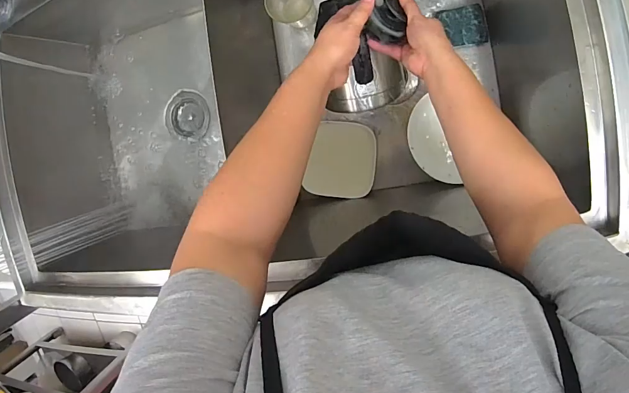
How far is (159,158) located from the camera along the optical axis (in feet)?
2.69

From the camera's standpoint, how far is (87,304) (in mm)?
548

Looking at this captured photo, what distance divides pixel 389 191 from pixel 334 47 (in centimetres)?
44.7

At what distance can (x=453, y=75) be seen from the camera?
14.72 inches

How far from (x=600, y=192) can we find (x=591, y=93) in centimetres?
13.0

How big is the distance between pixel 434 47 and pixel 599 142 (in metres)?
0.25

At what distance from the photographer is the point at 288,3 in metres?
0.72

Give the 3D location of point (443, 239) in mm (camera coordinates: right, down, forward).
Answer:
(91, 31, 264)

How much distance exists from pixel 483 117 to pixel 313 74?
17.3cm

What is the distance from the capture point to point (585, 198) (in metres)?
0.42

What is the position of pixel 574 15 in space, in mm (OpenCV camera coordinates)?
(319, -220, 357)

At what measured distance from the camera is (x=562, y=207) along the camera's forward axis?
280 mm

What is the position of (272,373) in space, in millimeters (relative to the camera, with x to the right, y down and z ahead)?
(-25, 99, 199)

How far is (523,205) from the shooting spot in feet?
0.96

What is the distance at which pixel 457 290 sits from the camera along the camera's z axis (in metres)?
0.22

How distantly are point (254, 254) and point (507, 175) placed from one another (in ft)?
0.73

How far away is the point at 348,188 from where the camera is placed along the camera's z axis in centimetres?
77.1
